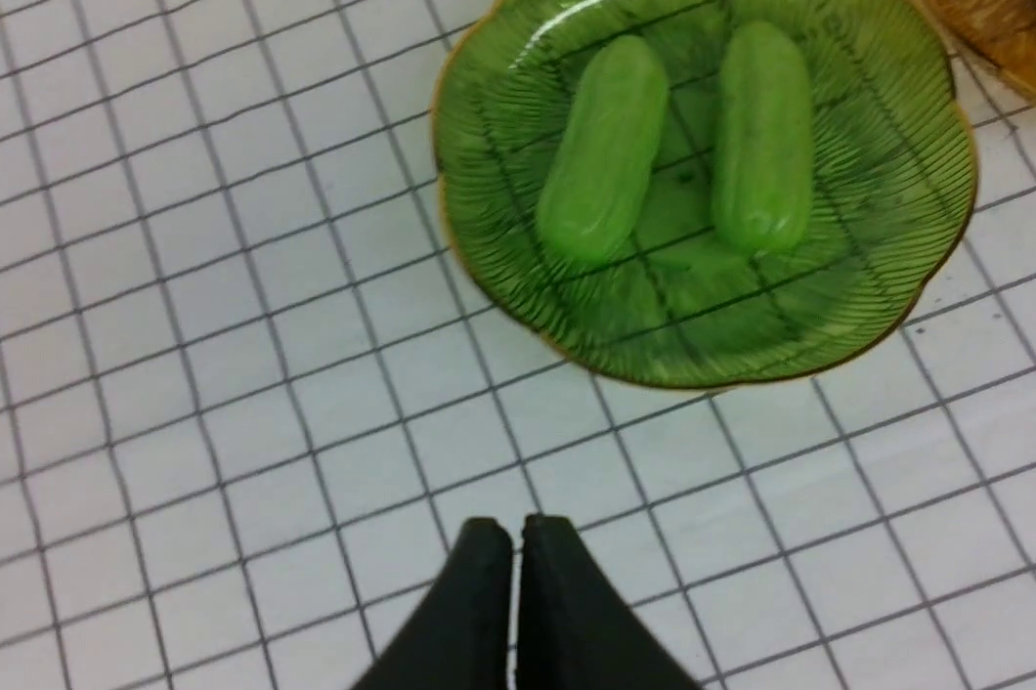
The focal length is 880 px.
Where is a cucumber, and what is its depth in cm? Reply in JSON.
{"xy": [590, 203], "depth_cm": 40.6}
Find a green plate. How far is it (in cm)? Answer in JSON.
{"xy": [685, 316], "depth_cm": 42.5}
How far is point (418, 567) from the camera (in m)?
0.41
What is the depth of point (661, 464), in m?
0.41
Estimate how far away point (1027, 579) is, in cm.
38.5
